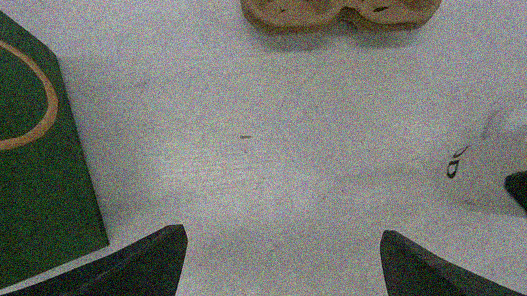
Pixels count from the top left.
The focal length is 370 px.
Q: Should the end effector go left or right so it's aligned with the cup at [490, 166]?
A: right
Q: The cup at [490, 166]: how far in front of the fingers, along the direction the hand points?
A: 124 mm
